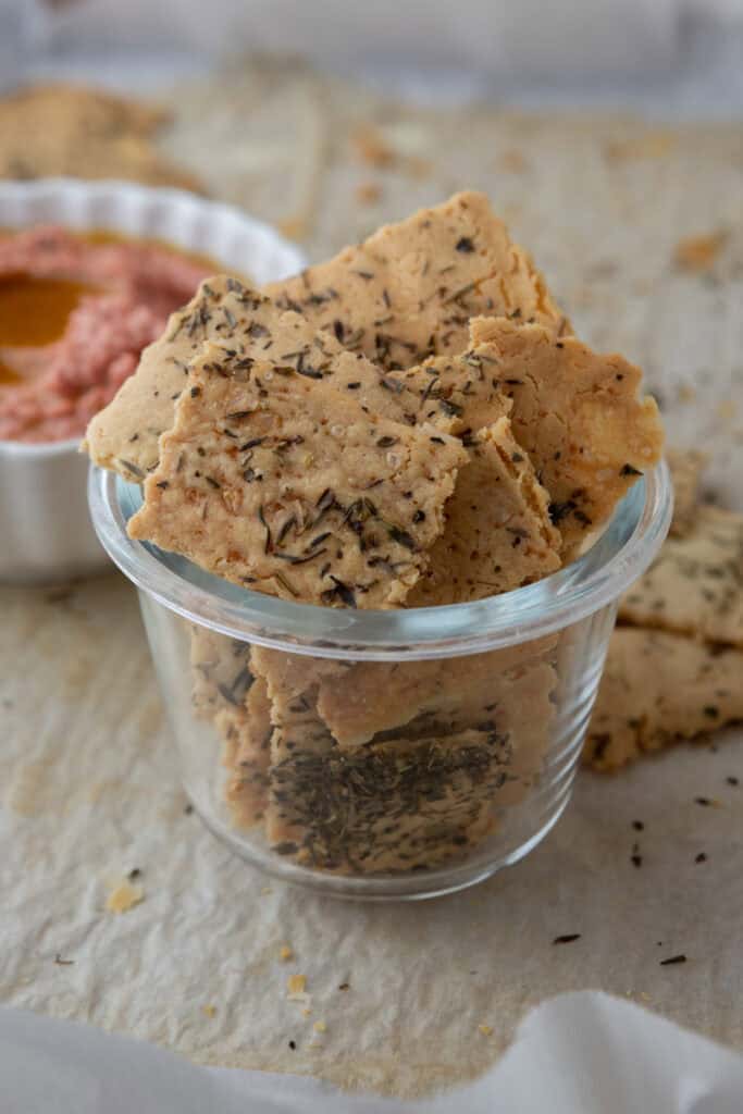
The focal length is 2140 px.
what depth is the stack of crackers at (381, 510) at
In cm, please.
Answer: 33.1 cm
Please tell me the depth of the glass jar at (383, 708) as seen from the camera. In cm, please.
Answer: 34.4 cm
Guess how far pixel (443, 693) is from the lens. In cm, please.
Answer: 34.9 cm
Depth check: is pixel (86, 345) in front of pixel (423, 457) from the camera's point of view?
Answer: no
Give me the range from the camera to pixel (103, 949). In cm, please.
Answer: 38.4 cm
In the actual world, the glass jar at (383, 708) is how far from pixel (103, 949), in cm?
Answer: 7.9 cm
